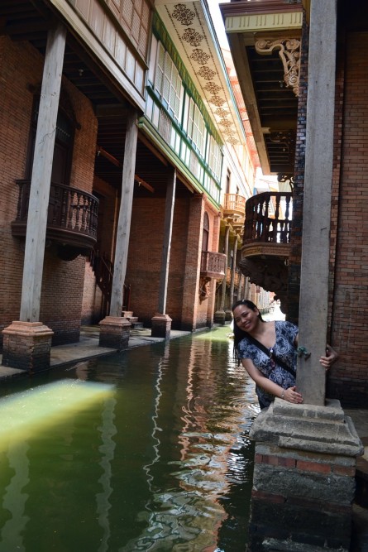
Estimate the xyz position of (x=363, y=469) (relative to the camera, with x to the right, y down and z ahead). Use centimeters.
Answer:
(141, 152, 358)

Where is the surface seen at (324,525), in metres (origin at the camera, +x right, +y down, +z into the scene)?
(0.86, 1.52, 2.78)

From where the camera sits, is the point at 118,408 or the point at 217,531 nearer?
the point at 217,531

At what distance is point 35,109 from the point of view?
10.7 m

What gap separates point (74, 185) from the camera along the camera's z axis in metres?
12.6

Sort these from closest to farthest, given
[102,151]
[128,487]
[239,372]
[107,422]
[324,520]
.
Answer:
[324,520], [128,487], [107,422], [239,372], [102,151]

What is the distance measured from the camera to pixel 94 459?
4277mm

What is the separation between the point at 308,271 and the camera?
3166 mm

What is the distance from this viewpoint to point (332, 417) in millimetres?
2934

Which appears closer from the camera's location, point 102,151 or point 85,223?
point 85,223

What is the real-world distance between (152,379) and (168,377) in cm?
40

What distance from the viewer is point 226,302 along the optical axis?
3375cm

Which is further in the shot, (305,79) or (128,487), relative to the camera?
(305,79)

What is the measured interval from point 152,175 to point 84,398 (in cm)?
1341

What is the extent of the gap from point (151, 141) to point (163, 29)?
3640 mm

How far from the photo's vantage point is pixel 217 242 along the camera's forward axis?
25250 millimetres

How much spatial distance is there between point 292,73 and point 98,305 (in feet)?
45.5

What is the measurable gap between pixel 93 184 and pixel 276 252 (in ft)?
37.5

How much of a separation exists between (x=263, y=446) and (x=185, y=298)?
60.0 feet

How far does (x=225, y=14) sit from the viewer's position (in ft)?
26.7

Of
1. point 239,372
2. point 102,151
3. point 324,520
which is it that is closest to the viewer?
point 324,520

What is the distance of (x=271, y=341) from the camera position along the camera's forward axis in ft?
11.6

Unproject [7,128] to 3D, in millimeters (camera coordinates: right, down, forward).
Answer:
(-3748, -3133, 9664)
